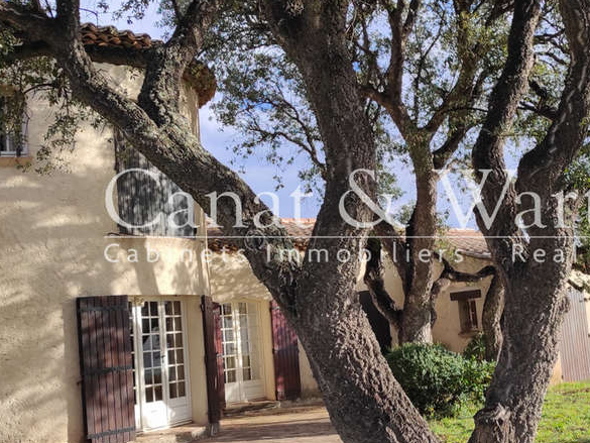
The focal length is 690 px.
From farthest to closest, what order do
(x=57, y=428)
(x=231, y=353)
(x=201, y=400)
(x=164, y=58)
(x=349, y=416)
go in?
1. (x=231, y=353)
2. (x=201, y=400)
3. (x=57, y=428)
4. (x=164, y=58)
5. (x=349, y=416)

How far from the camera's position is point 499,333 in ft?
37.4

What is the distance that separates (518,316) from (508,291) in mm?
225

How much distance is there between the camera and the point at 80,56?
525 centimetres

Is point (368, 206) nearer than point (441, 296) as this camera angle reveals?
Yes

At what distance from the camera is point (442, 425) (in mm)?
9340

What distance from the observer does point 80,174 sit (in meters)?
10.3

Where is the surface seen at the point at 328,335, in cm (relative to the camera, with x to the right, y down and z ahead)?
(22, 71, 434)

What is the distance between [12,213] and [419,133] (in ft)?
18.3

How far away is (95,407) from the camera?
987cm

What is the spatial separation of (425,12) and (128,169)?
16.6 feet

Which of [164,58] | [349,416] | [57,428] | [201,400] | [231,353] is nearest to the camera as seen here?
[349,416]

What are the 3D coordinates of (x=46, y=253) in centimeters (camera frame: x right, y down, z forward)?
(-329, 43, 999)

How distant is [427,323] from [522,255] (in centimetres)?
681

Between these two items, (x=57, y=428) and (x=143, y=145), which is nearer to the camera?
(x=143, y=145)

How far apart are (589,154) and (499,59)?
2238 mm

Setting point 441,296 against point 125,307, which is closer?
point 125,307

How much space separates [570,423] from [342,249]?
6.55 metres

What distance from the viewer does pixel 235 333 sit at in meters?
14.2

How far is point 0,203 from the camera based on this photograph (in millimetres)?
9904

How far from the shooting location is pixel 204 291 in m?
11.9

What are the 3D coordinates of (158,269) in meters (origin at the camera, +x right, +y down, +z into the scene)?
(-2.02, 0.73, 10.97)

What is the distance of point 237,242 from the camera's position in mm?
4756
